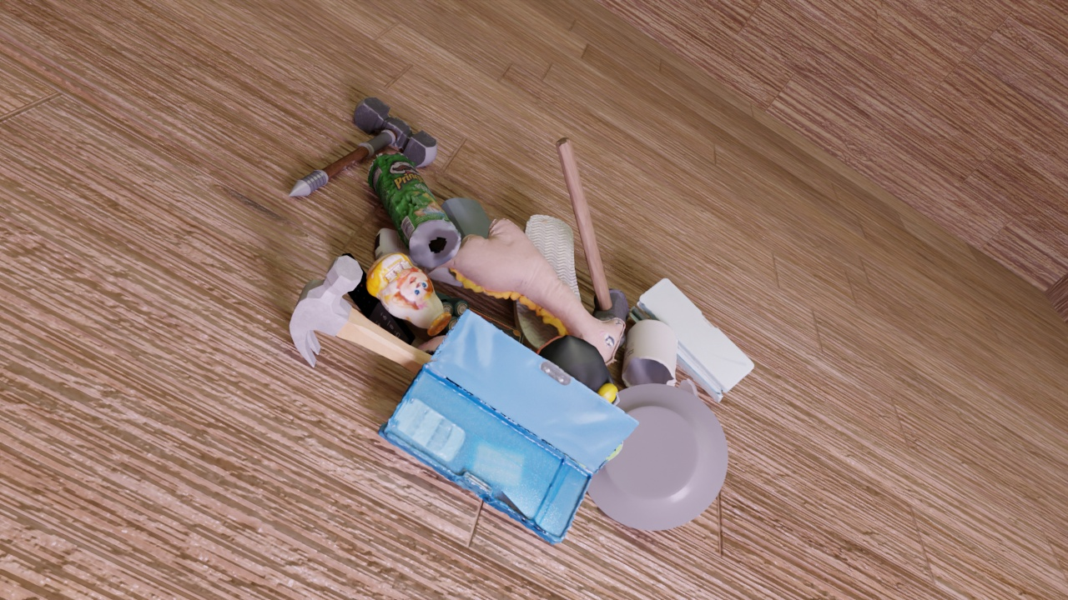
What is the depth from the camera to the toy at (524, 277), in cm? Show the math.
Edge pixels: (463, 238), (623, 336)
True span across the view ≈ 25.7 cm
Span in pixels = sqrt((623 - 463)^2 + (336 - 238)^2) = 188 px
Focal length ≈ 770 px
Distance from the camera = focal length * true span / span in pixels = 770 * 25.7 / 188 = 105.3 cm
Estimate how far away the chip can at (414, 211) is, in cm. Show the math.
Edge pixels: (380, 154), (445, 262)
True span across the view ≈ 17.7 cm
Span in pixels = sqrt((445 - 380)^2 + (262 - 154)^2) = 126 px
Distance from the camera = focal length * true span / span in pixels = 770 * 17.7 / 126 = 108.2 cm
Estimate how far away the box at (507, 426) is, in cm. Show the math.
Edge pixels: (418, 371), (589, 483)
True span across the view ≈ 22.1 cm
Span in pixels = sqrt((589 - 418)^2 + (483 - 371)^2) = 204 px
Distance from the camera = focal length * true span / span in pixels = 770 * 22.1 / 204 = 83.4 cm
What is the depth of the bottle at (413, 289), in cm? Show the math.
Edge pixels: (375, 260), (443, 328)
True span across the view ≈ 11.5 cm
Span in pixels = sqrt((443 - 375)^2 + (328 - 260)^2) = 96 px
Distance from the camera = focal length * true span / span in pixels = 770 * 11.5 / 96 = 92.2 cm
